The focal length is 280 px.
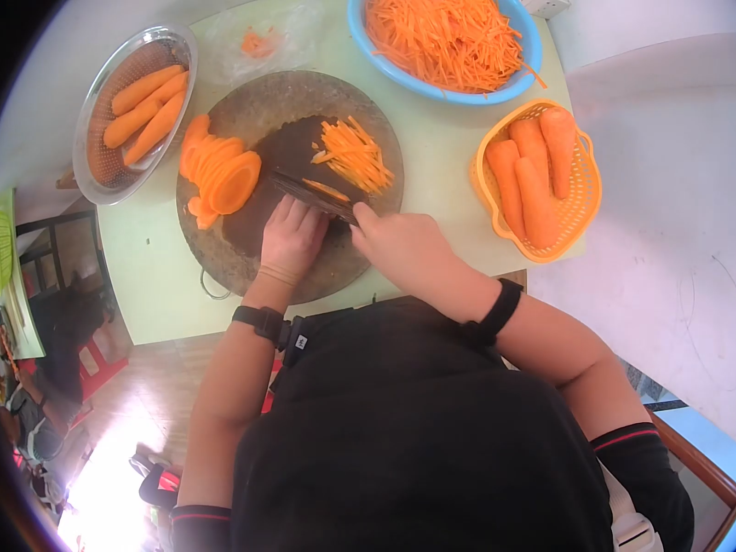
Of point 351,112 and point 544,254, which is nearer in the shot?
point 351,112

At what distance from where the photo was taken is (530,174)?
34.7 centimetres

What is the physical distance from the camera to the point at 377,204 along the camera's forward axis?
38.2 centimetres

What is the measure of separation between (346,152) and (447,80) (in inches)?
7.01

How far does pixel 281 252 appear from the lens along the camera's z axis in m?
0.33

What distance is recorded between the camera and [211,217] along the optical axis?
1.160 feet

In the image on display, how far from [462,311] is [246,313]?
0.825ft

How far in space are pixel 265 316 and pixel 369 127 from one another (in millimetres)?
280

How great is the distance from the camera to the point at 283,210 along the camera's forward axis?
32.2cm

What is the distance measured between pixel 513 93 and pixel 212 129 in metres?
0.43

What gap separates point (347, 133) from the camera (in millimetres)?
344

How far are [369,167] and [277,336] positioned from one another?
0.810 feet

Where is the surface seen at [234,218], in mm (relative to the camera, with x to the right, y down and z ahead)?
(-194, -81, 372)

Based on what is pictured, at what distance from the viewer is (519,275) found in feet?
4.13

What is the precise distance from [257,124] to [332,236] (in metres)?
0.20

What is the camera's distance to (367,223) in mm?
285

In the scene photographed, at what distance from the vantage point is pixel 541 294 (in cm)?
110.0

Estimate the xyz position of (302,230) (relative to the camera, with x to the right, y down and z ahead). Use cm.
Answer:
(-7.7, -5.2, 32.3)

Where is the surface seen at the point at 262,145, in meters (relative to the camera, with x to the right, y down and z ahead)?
(-0.152, -0.179, 0.346)
